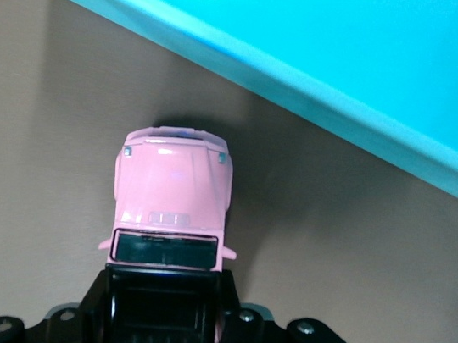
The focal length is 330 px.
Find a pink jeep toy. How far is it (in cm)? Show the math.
Position in the image: (172, 171)
Endpoints: (166, 267), (175, 128)
Apparent size = √((175 − 166)² + (267 − 128)²) = 139 px
True size ≈ 6.1 cm
Distance from the camera = focal length × true size / apparent size = 330 × 6.1 / 139 = 14.5 cm
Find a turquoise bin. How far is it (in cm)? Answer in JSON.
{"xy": [360, 36], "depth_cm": 16.2}
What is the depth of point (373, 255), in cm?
18.0
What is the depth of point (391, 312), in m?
0.184
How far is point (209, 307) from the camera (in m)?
0.127
